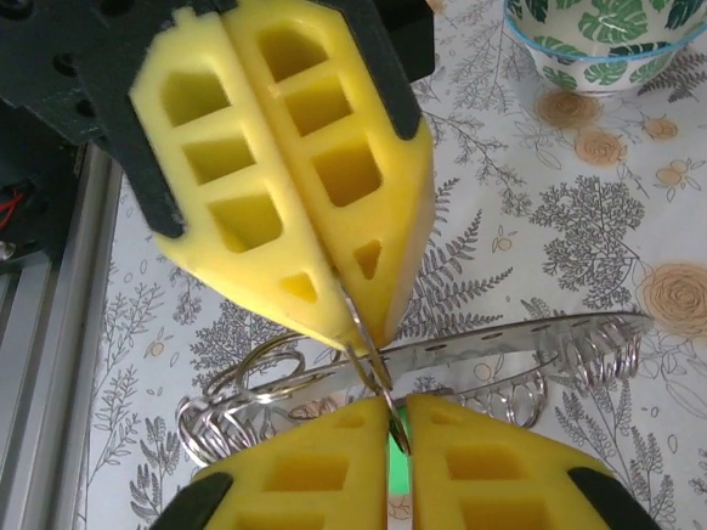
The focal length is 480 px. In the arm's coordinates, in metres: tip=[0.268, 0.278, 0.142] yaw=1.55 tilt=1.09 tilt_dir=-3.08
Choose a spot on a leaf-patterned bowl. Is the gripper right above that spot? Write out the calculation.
Leaf-patterned bowl: at (603, 16)
Where the gripper would land: (447, 507)
Gap right in the image: about 0.138 m
Gap up in the image: about 0.293 m
Image right, in the arm's axes = (cos(yaw), sin(yaw)) = (cos(1.55), sin(1.55)) = (0.021, 1.000)
Image up, in the arm's axes = (-sin(yaw), cos(yaw)) = (-1.000, 0.021)
Move = gap right * image right + gap up * image up = 0.138 * (0.021, 1.000) + 0.293 * (-1.000, 0.021) = (-0.290, 0.144) m
New position = tip + move = (0.268, 0.278) + (-0.290, 0.144) = (-0.022, 0.422) m
Distance to move = sqrt((-0.290)^2 + 0.144^2) = 0.324 m
Lined up (within 0.02 m)? 0.324 >= 0.02, so no
